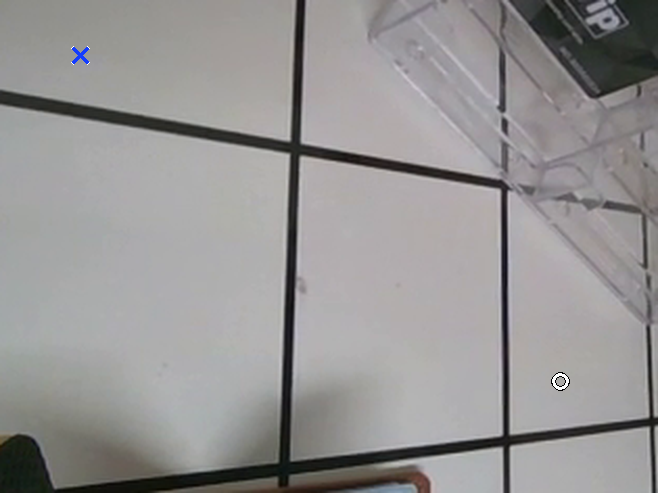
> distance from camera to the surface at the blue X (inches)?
~9.2 inches.
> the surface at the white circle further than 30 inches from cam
No.
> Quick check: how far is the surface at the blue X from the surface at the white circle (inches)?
~8.8 inches.
